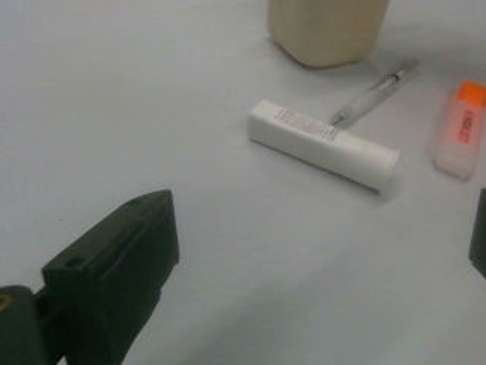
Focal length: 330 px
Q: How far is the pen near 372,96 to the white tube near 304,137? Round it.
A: 10 cm
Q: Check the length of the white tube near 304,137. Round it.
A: 9 cm
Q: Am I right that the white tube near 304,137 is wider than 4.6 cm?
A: No
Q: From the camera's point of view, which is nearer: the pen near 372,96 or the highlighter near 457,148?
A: The highlighter
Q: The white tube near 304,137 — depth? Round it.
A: 19 cm
